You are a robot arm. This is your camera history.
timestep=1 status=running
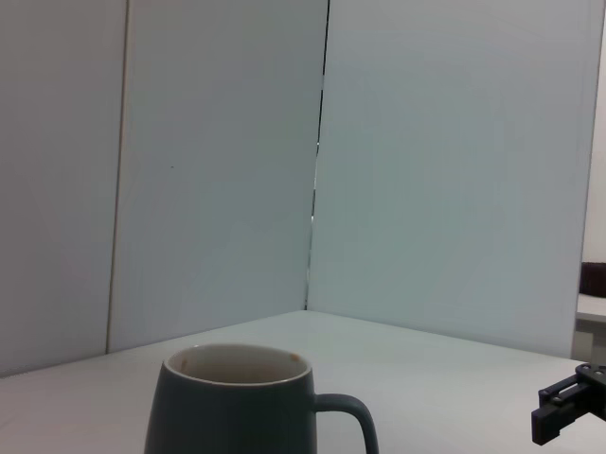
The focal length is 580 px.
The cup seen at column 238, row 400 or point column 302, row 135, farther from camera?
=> point column 302, row 135
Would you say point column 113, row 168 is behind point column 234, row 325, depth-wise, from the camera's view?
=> No
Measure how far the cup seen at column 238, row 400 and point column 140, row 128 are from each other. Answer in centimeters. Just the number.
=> 44.0
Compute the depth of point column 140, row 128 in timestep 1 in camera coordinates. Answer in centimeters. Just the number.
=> 63.1
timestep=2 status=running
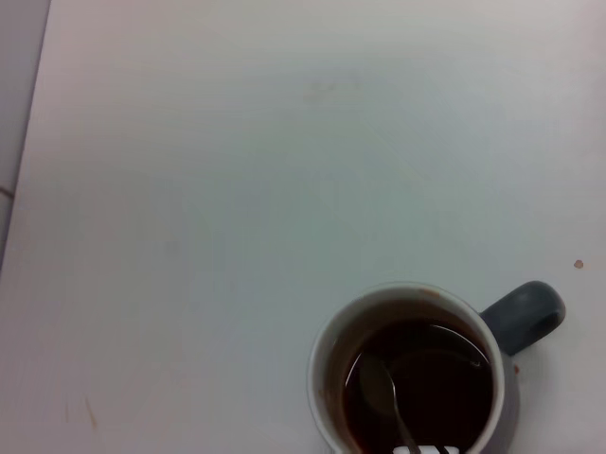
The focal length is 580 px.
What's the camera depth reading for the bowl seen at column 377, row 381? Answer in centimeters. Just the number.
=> 30.8
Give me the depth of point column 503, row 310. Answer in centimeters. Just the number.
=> 24.5
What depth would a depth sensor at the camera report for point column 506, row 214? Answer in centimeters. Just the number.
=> 33.1
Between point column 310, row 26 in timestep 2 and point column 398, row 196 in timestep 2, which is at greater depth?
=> point column 310, row 26 in timestep 2
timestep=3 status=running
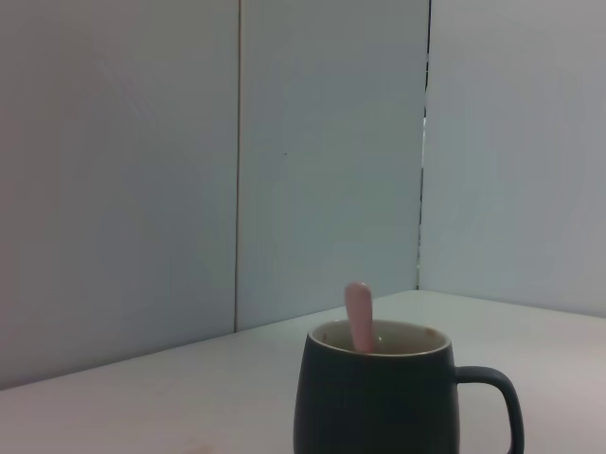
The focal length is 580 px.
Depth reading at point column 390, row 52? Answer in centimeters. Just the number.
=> 85.6
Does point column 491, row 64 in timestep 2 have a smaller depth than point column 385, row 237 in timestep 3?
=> Yes
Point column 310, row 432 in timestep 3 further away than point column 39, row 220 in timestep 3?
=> No
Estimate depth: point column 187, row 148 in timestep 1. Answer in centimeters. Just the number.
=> 69.4
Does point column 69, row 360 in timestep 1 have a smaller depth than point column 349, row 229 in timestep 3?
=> Yes
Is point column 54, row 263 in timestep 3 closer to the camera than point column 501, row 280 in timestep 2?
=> No
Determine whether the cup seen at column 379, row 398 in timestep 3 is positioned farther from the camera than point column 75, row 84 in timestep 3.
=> No
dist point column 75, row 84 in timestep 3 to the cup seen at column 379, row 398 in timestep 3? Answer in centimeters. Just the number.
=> 38.3
